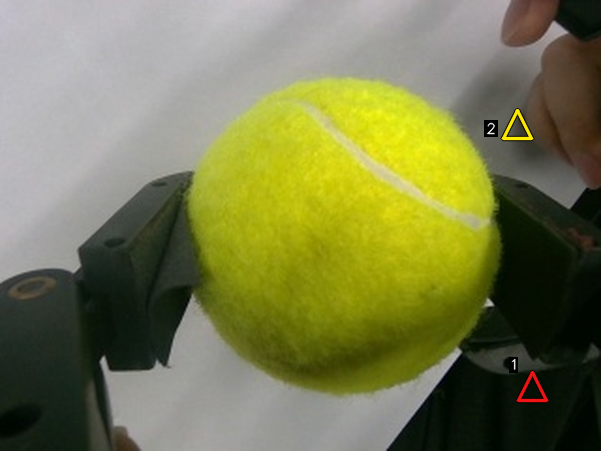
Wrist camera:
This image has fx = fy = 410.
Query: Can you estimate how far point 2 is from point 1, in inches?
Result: Point 1 and point 2 are 6.8 inches apart.
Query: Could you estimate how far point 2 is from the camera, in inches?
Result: The distance from the camera to point 2 is 8.1 inches.
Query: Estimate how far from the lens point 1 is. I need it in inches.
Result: The image puts point 1 at a depth of 10.3 inches.
